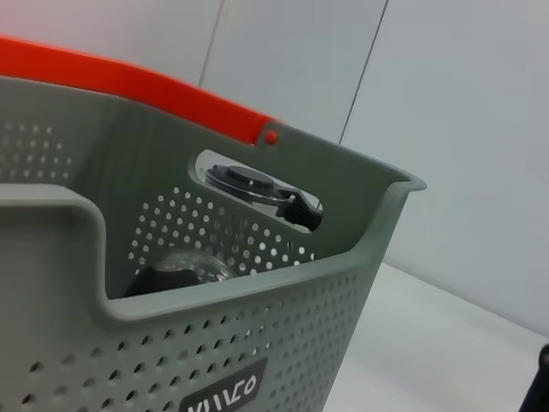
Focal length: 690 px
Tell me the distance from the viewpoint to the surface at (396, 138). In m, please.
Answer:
0.971 metres.
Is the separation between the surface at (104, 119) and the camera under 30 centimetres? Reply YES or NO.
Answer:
NO.
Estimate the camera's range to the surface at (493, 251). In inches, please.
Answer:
35.8 inches.
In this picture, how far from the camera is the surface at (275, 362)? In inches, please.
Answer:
12.2 inches.
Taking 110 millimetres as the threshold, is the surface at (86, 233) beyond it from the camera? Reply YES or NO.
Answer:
YES.
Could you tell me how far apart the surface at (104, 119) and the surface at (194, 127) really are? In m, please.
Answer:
0.064 metres.
